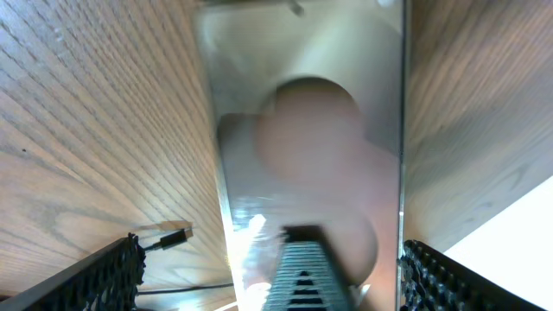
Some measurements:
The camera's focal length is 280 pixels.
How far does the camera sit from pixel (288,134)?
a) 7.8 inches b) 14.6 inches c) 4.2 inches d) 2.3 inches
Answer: c
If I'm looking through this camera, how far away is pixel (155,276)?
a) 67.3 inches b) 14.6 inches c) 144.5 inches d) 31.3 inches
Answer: b
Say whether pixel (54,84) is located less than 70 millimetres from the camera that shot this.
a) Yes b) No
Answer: b
